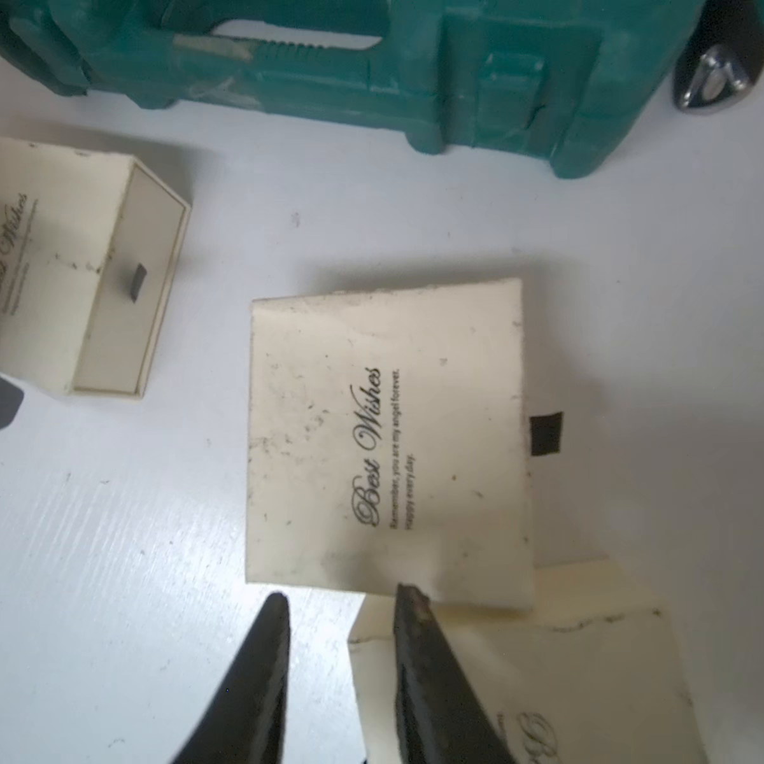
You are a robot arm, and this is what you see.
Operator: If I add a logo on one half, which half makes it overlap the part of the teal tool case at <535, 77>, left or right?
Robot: right
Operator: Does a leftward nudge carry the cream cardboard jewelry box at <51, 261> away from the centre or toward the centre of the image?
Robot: away from the centre
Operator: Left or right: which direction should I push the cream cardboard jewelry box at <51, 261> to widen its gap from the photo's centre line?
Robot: left
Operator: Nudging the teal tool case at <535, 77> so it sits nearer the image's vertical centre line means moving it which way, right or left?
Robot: left
